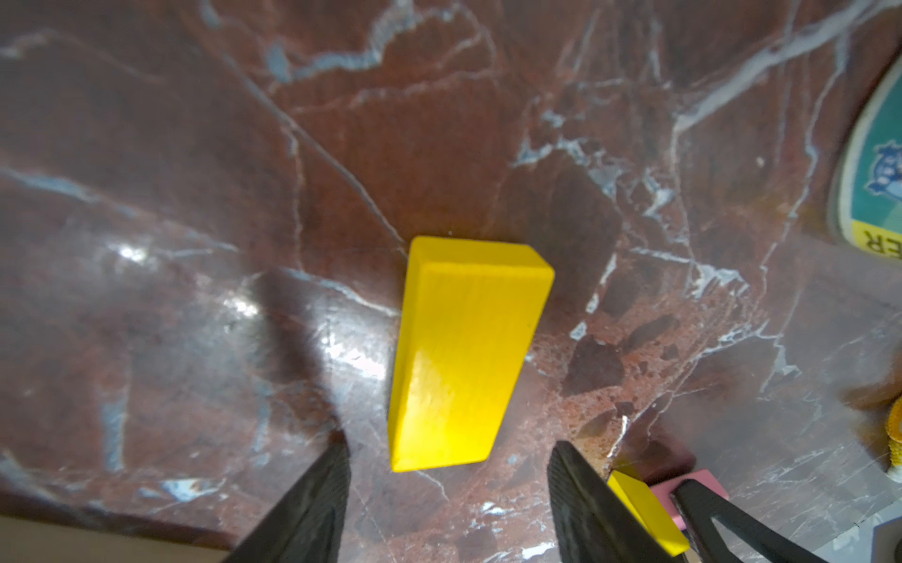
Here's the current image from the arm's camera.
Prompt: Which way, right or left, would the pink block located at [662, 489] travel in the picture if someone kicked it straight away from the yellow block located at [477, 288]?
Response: right

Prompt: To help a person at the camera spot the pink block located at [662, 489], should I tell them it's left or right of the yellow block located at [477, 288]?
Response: right

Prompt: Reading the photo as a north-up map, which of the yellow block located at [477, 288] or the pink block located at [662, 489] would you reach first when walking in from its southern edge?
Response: the pink block

